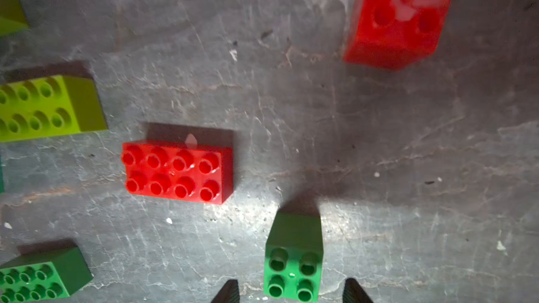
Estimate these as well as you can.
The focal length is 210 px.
Q1. Would a person facing the camera see the red oblong brick at pixel <177, 172> to the left of the dark-green square brick at pixel <292, 273>? Return JSON.
A1. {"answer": "no"}

Q2. If the gripper were directly over the dark-green square brick at pixel <292, 273> but should be over the red oblong brick at pixel <177, 172>, which way should it shift to correct the error, left or right? Return JSON.
A2. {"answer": "left"}

Q3. If the photo were rotated 90 degrees clockwise, which would be further right: the dark-green square brick at pixel <292, 273> or the red oblong brick at pixel <177, 172>? Return JSON.
A3. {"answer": "the red oblong brick"}

